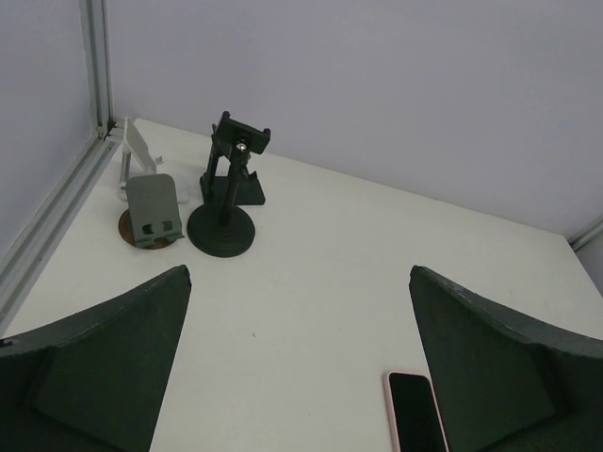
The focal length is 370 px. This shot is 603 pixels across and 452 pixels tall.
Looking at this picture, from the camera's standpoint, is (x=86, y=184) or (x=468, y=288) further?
(x=468, y=288)

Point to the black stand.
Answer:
(226, 188)

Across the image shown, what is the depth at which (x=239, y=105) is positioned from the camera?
73.6 centimetres

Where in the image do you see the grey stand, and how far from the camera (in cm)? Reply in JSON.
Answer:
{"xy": [151, 212], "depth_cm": 53.5}

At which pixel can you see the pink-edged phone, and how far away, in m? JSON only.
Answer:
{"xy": [415, 410], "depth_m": 0.515}

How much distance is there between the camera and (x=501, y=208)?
0.93 meters

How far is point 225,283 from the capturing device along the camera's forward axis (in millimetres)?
562

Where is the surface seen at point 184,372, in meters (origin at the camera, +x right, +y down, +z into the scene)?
(-0.150, 0.176, 0.461)

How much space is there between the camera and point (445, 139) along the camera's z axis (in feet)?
2.57

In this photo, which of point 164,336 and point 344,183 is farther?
point 344,183

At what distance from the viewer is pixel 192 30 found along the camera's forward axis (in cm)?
63.3

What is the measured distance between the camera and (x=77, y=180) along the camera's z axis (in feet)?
2.05

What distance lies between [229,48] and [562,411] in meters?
0.71

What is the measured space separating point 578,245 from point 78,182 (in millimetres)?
1180

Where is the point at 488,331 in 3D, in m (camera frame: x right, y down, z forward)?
(0.043, 0.023, 0.086)

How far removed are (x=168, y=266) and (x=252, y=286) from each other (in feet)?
0.43

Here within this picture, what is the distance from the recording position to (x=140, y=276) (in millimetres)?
527

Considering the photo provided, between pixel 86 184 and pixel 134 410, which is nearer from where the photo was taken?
pixel 134 410

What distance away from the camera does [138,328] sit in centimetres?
10.3

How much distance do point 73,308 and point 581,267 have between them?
1.07m
